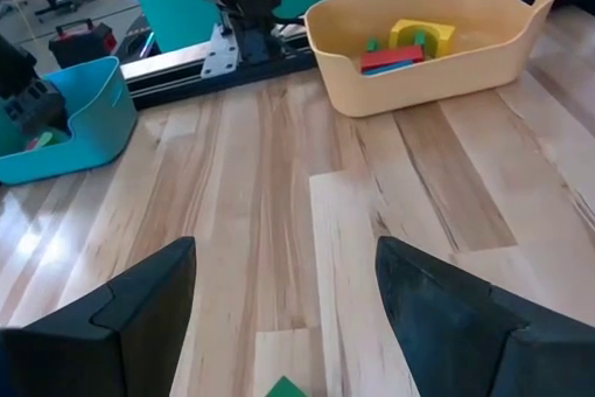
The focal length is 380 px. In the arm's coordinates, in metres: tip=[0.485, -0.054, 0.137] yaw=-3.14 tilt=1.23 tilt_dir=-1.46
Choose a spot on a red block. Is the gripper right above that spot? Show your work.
Red block: pixel (384, 57)
Going straight down, the gripper lands: below the picture
Gap right in the picture: about 0.101 m
Gap up in the picture: about 0.317 m
Picture right, in the arm's axes = (cos(yaw), sin(yaw)) = (cos(-3.14), sin(-3.14)) = (-1.000, -0.002)
Picture up, in the arm's axes = (-sin(yaw), cos(yaw)) = (0.002, -1.000)
Move = gap right * picture right + gap up * picture up = 0.101 * (-1.000, -0.002) + 0.317 * (0.002, -1.000) = (-0.100, -0.317) m
Goal = tip + move = (0.485, -0.054) + (-0.100, -0.317) = (0.385, -0.371) m
Distance to move = sqrt((-0.100)^2 + (-0.317)^2) = 0.332 m
Lined up (within 0.02 m)? 0.332 >= 0.02, so no
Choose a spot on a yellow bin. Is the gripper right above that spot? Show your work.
Yellow bin: pixel (471, 4)
Going straight down, the gripper lands: below the picture
Gap right in the picture: about 0.208 m
Gap up in the picture: about 0.369 m
Picture right, in the arm's axes = (cos(yaw), sin(yaw)) = (cos(-3.14), sin(-3.14)) = (-1.000, -0.002)
Picture up, in the arm's axes = (-sin(yaw), cos(yaw)) = (0.002, -1.000)
Move = gap right * picture right + gap up * picture up = 0.208 * (-1.000, -0.002) + 0.369 * (0.002, -1.000) = (-0.207, -0.369) m
Goal = tip + move = (0.485, -0.054) + (-0.207, -0.369) = (0.278, -0.423) m
Distance to move = sqrt((-0.207)^2 + (-0.369)^2) = 0.423 m
Lined up (within 0.02 m)? 0.423 >= 0.02, so no
